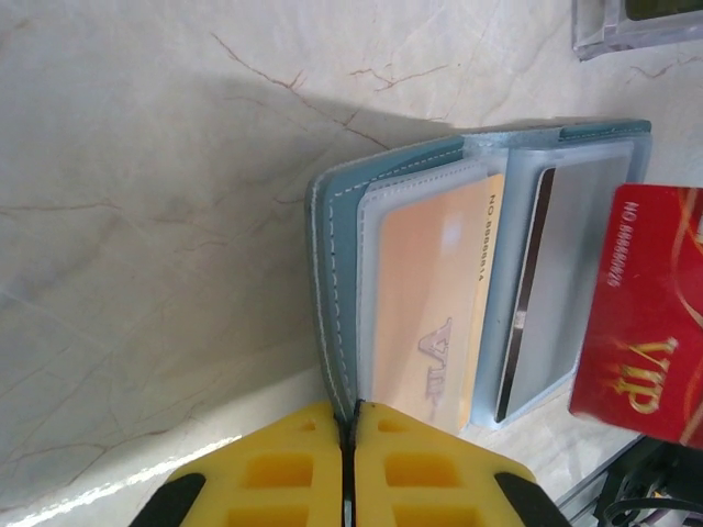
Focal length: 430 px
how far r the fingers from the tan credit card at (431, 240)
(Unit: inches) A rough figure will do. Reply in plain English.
Right now, the tan credit card at (431, 240) is 2 inches from the gripper tips.

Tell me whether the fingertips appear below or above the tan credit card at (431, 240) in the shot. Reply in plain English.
The fingertips appear below the tan credit card at (431, 240) in the shot.

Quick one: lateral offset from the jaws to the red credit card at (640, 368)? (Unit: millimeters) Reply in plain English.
In the left-right direction, the red credit card at (640, 368) is displaced from the claw by 95 millimeters to the right.

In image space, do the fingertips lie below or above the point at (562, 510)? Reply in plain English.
The fingertips appear above the point at (562, 510) in the photo.

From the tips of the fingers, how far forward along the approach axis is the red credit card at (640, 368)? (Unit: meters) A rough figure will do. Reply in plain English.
The forward distance from the fingertips along the gripper's axis to the red credit card at (640, 368) is 0.04 meters.

